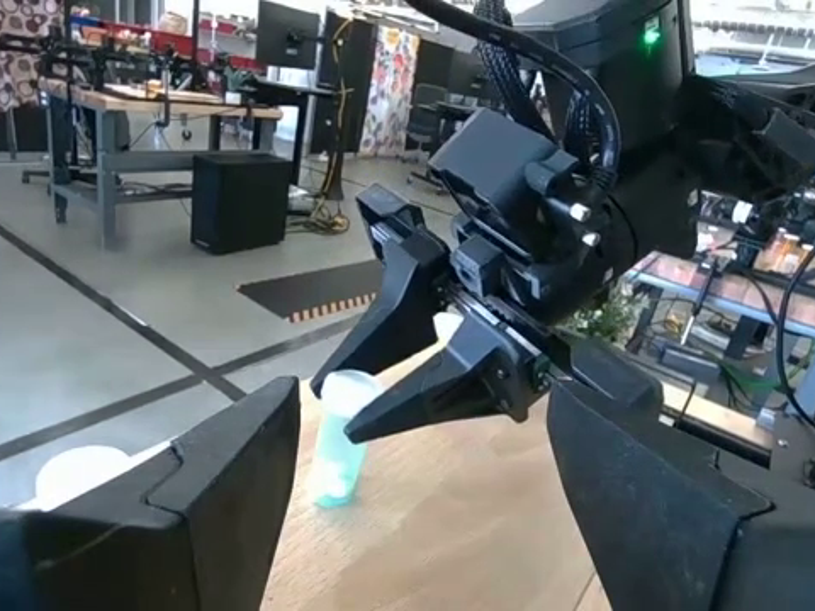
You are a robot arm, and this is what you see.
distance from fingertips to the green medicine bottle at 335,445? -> It's 14.8 centimeters.
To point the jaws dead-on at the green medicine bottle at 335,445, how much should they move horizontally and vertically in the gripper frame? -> The gripper should go 3.3 centimeters to the left and 8.7 centimeters down.
